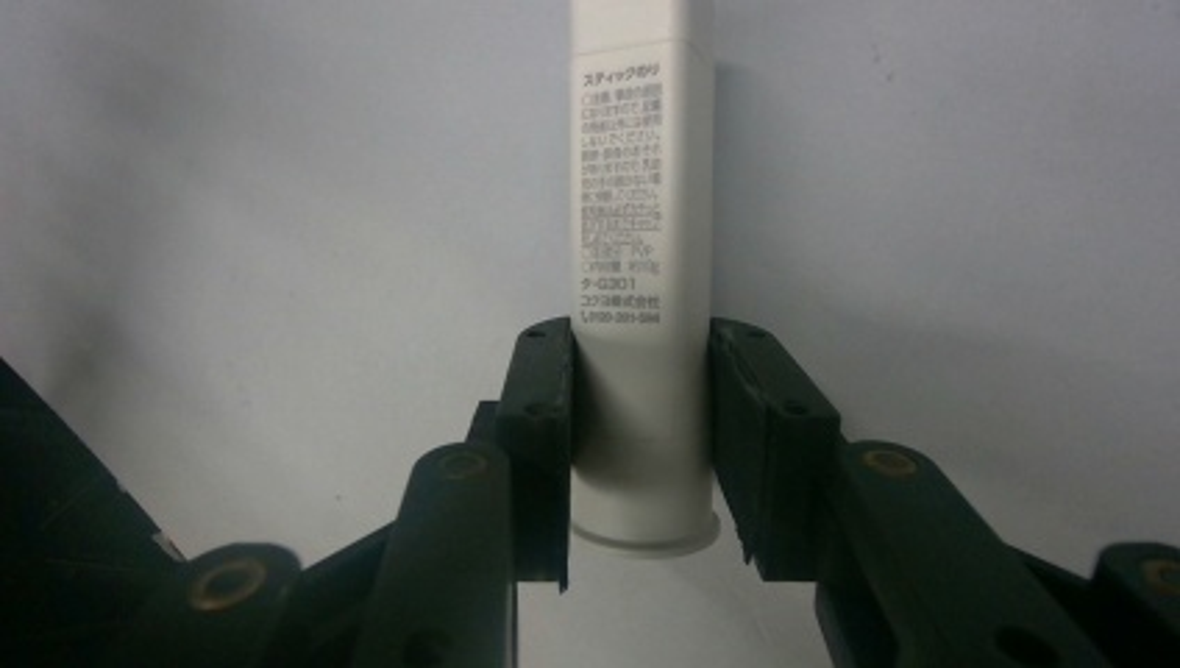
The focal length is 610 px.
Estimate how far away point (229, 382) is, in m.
0.20
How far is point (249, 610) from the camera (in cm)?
5.1
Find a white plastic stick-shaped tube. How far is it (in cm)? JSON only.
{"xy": [641, 87], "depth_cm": 8.7}
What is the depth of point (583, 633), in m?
0.14
